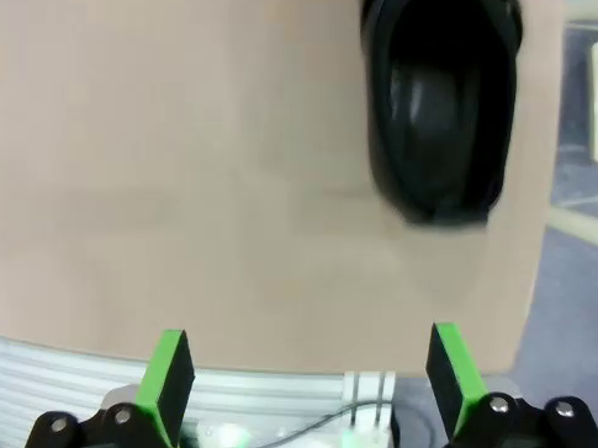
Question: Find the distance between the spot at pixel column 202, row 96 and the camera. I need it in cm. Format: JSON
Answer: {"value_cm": 27.2}

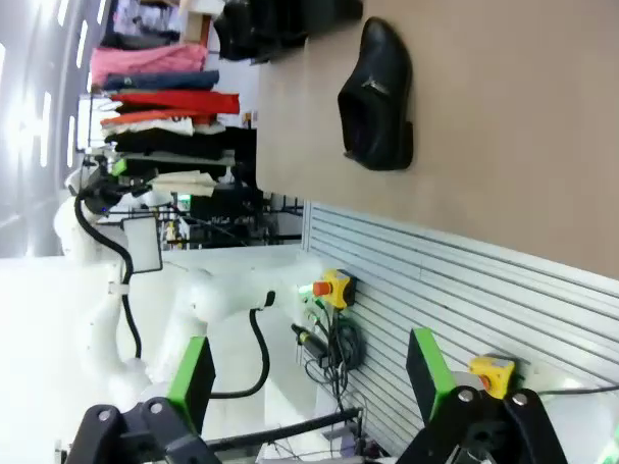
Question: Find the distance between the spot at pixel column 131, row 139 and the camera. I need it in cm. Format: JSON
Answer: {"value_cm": 182.8}

